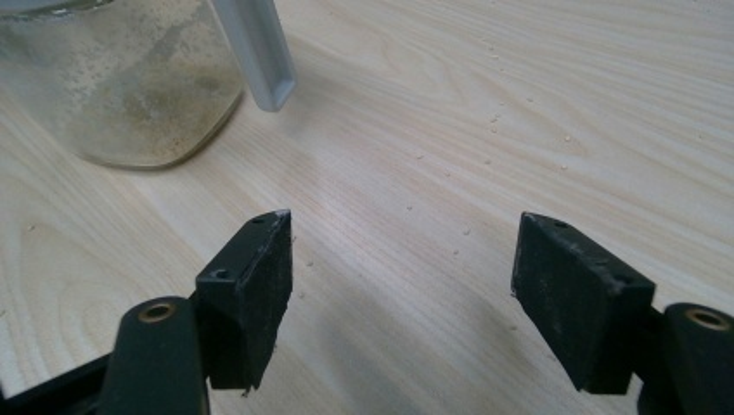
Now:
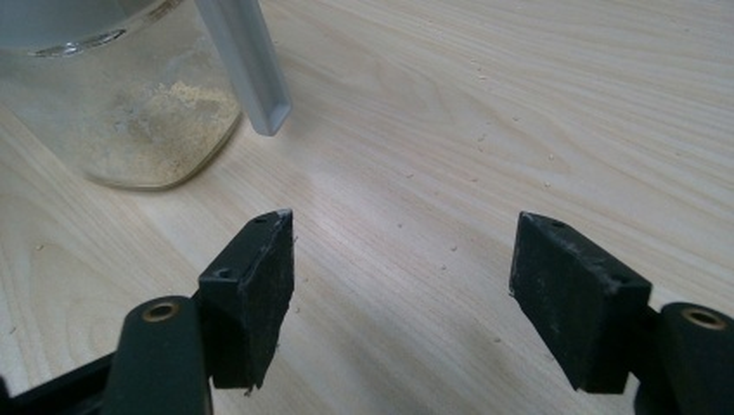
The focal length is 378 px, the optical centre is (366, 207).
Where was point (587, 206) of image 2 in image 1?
[606, 190]
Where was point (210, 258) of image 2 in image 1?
[210, 240]
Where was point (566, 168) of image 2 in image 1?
[583, 151]
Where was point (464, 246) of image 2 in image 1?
[477, 230]
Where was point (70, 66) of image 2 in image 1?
[59, 31]
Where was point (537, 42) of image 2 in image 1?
[551, 22]
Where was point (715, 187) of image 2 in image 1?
out of view
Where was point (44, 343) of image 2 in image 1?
[35, 326]
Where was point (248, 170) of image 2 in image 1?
[250, 150]
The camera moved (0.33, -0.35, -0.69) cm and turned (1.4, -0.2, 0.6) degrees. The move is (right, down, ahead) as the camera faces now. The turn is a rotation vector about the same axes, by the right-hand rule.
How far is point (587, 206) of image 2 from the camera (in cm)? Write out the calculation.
In image 1: (606, 190)
Lens distortion: small
Corrected for the turn = (606, 190) rotated by (-1.4, 0.2, -0.6) degrees = (607, 197)
Shift in x = 607 − 587 = 20 px
Pixels from centre = 607 − 366 = 241 px
Depth = (focal length × move right − pixels from centre × move ahead) / shift = (378 × 0.33 − 241 × (-0.69)) / 20 = (124.74 − (-166.29)) / 20 = 291.03 / 20 = 14.6 cm
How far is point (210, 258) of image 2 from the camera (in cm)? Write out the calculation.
In image 1: (210, 240)
Lens distortion: small
Corrected for the turn = (210, 240) rotated by (-1.4, 0.2, -0.6) degrees = (212, 251)
Shift in y = 251 − 258 = -7 px, too small to triangulate
Estimated depth ≈ 14.1 cm
